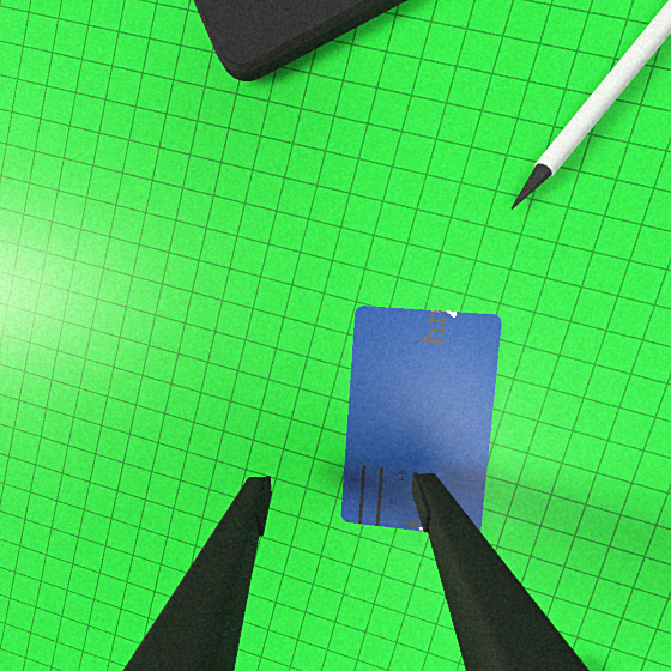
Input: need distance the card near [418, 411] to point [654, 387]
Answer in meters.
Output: About 0.084 meters apart.
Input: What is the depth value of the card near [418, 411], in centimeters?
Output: It's 13.5 centimeters away.
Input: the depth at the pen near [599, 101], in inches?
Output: The pen near [599, 101] sits about 4.6 inches away.
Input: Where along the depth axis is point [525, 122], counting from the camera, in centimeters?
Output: Looks like 12.5 centimeters.
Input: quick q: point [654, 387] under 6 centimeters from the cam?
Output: Nope
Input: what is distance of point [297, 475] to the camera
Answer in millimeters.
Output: Close to 142 millimeters.
